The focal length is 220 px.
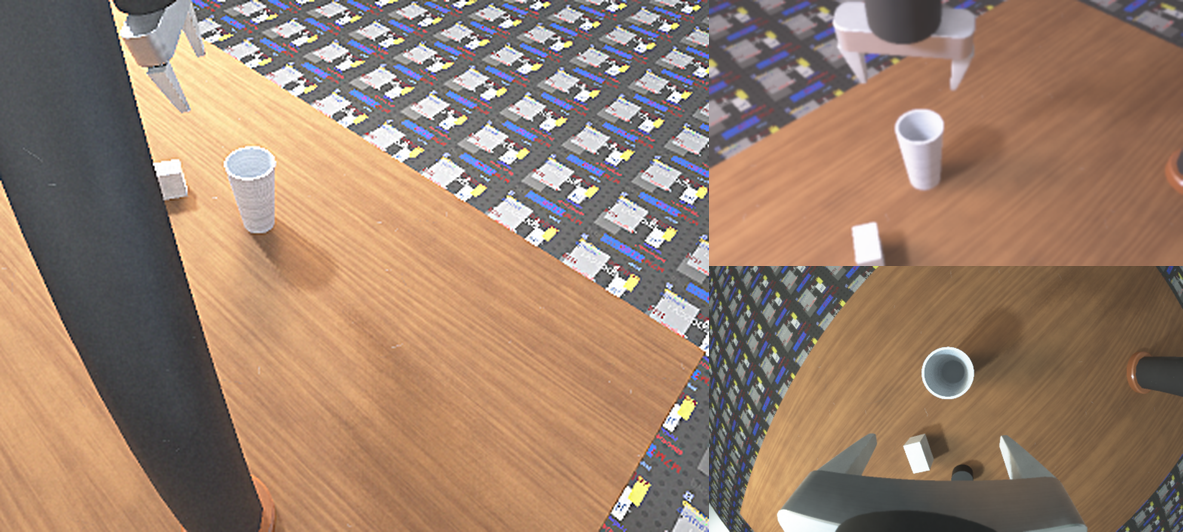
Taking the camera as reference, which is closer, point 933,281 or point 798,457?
point 933,281

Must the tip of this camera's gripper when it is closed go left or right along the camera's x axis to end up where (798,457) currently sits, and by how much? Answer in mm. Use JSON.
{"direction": "left", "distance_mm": 358}

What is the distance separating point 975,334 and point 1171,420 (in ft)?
1.791

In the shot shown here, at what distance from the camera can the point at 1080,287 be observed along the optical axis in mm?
339

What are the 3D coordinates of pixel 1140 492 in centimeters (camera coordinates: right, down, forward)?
(50.8, 24.5, 38.1)

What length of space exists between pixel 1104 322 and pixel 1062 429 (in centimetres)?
23.6

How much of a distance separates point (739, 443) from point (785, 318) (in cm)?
142.5

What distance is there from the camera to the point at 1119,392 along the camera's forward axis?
35.9 centimetres

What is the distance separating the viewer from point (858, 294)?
0.383 metres

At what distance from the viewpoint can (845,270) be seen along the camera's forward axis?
4.008 feet

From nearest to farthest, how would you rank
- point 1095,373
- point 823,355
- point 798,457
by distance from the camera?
point 1095,373
point 823,355
point 798,457

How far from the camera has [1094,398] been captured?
368 millimetres

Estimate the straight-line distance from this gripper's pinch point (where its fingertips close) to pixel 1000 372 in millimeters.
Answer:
251

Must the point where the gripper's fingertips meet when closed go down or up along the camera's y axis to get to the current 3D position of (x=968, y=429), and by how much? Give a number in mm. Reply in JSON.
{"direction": "down", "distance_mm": 24}

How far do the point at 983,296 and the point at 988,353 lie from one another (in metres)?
0.105

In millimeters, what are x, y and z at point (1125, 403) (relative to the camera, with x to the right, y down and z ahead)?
(381, 9, 360)

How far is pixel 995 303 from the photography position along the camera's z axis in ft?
1.191

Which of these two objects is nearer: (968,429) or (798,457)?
(968,429)

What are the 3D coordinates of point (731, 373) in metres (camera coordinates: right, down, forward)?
(-2.131, -0.254, 1.449)

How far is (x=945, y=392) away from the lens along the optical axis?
307 millimetres

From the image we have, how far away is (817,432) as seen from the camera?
43.4 cm

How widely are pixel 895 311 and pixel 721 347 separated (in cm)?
256.2

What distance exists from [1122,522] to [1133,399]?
1.129ft

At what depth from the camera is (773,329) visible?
52.53 inches

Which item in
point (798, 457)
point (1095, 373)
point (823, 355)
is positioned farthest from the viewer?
point (798, 457)

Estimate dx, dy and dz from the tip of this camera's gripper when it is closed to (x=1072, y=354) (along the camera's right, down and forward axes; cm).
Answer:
(24.3, -11.4, 19.7)
